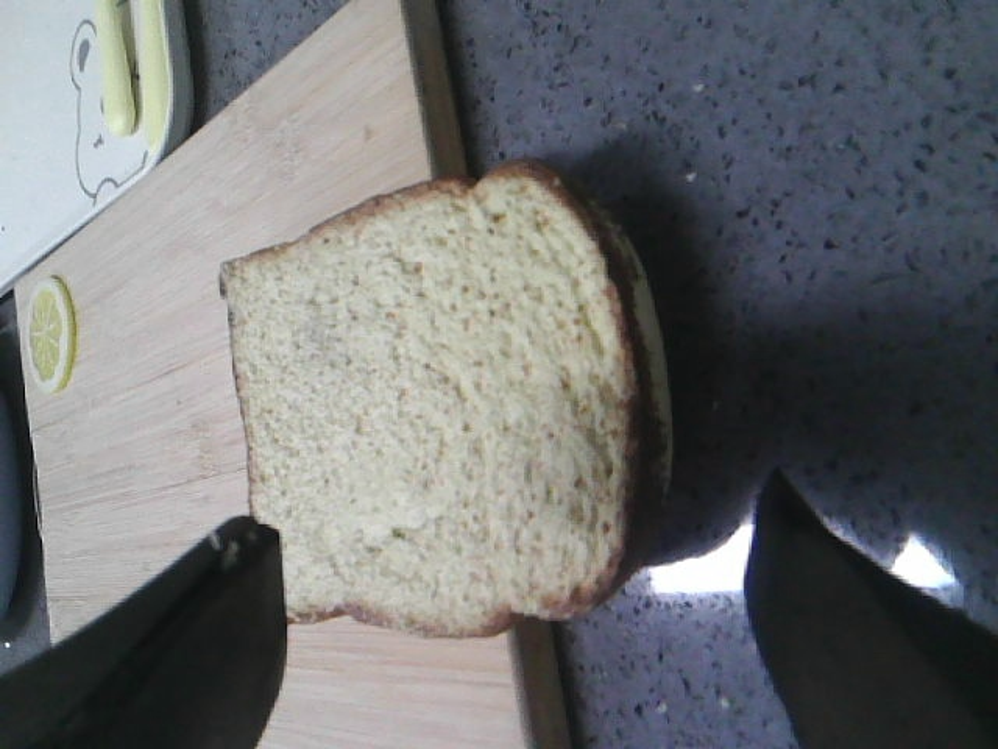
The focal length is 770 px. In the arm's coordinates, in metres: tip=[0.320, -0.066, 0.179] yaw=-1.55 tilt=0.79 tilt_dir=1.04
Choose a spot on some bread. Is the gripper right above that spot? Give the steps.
Bread: pixel (448, 359)
Spot straight below the gripper: (735, 497)
Offset right in the image ≈ -0.056 m
Offset up in the image ≈ 0.033 m
Image right, in the arm's axes = (cos(yaw), sin(yaw)) = (cos(-1.55), sin(-1.55)) = (0.021, -1.000)
Image up, in the arm's axes = (-sin(yaw), cos(yaw)) = (1.000, 0.021)
Move = offset right × image right + offset up × image up = -0.056 × (0.021, -1.000) + 0.033 × (1.000, 0.021) = (0.032, 0.057) m
Target = tip + move = (0.320, -0.066) + (0.032, 0.057) = (0.352, -0.009) m
Distance to move = √(0.032² + 0.057²) = 0.065 m
Lined up (within 0.02 m)? 0.065 ≥ 0.02, so no
